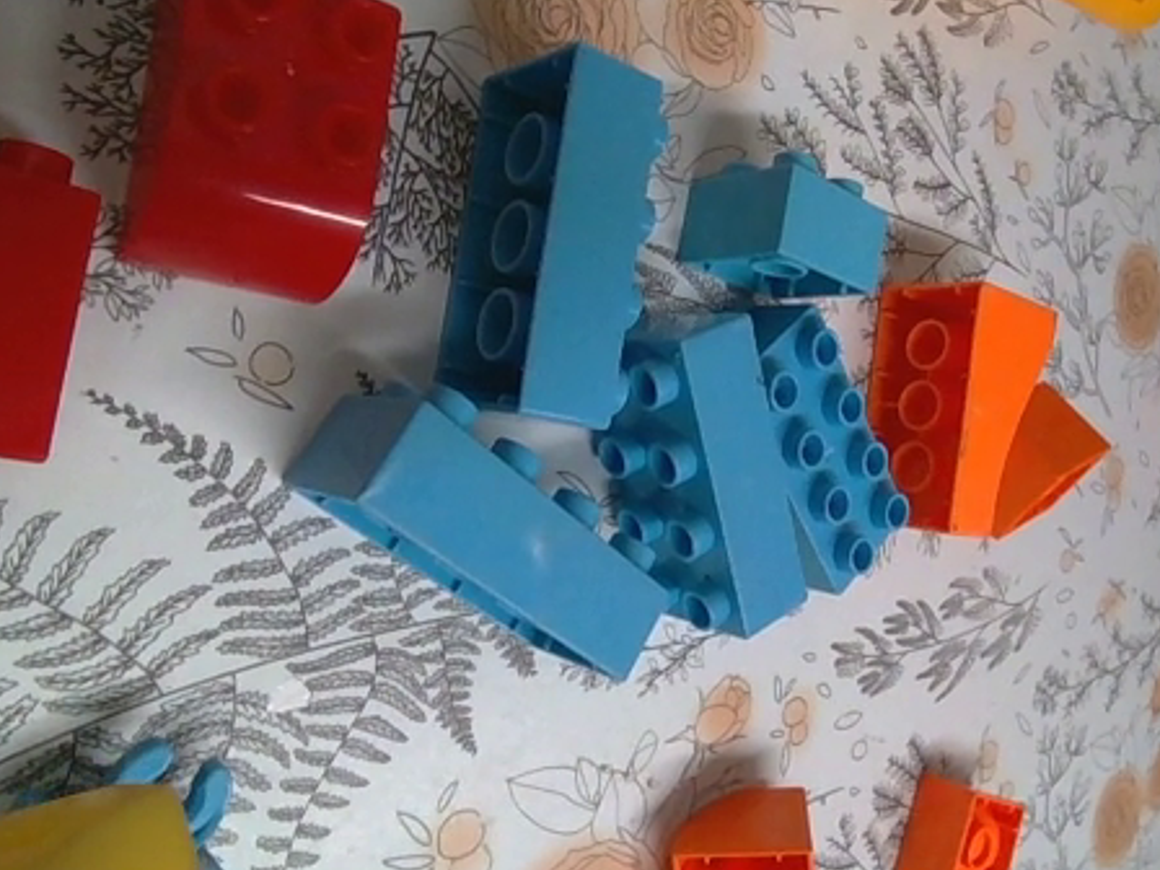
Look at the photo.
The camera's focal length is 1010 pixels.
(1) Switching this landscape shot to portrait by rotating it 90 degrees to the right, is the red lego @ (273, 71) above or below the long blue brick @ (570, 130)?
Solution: Above
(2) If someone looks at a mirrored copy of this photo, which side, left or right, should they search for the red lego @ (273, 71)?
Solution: Right
